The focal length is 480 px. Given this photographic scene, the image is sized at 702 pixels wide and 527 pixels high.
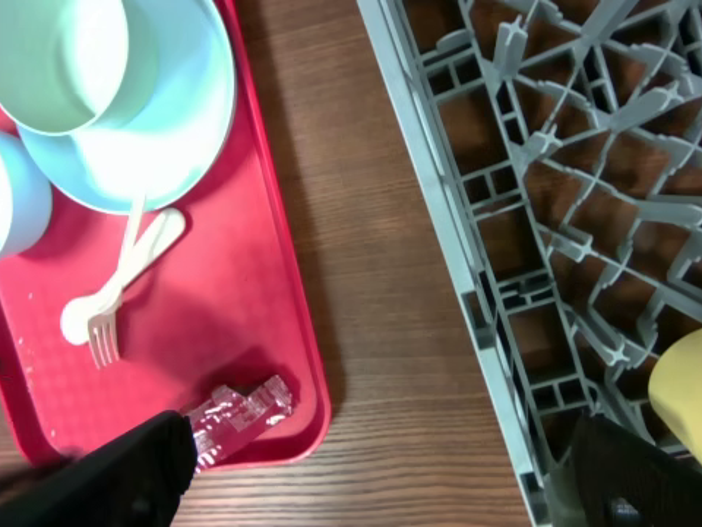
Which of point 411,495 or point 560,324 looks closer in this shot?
point 560,324

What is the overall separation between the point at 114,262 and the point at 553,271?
33.3 centimetres

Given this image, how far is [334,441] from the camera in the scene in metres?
0.366

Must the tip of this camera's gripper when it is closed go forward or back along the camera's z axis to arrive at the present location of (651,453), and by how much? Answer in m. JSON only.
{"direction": "back", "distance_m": 0.025}

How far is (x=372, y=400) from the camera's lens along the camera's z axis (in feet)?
1.157

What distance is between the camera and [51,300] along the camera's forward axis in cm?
41.6

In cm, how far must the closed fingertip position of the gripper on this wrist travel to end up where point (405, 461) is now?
28.4

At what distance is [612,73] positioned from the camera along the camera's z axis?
0.269 metres

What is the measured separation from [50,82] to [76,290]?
0.162 metres

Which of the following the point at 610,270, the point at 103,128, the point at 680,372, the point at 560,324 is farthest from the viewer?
the point at 103,128

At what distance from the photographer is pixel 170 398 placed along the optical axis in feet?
1.308

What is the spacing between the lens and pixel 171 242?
36.9 centimetres

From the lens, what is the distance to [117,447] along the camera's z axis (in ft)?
0.247

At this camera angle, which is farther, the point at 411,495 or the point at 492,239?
the point at 411,495

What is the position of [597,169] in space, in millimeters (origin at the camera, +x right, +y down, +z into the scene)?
(147, -56, 272)

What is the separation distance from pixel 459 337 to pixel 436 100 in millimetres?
159

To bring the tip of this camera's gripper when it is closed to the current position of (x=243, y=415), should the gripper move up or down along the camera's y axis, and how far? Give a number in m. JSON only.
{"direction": "down", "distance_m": 0.076}

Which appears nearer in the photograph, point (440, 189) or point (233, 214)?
point (440, 189)

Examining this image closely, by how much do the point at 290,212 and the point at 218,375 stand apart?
5.64 inches

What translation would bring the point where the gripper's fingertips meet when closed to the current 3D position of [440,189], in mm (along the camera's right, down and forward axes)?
(35, -69, 122)

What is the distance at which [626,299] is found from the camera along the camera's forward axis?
289 mm

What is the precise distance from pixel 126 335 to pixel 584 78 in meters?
0.386

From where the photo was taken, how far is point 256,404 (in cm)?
35.6

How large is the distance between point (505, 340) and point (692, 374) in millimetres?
100

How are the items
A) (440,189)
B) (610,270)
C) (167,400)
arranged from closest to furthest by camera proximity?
(440,189)
(610,270)
(167,400)

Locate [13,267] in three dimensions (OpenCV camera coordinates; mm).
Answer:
(-286, 3, 421)

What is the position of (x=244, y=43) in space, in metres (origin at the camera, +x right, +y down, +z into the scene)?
(-0.074, -0.155, 0.338)
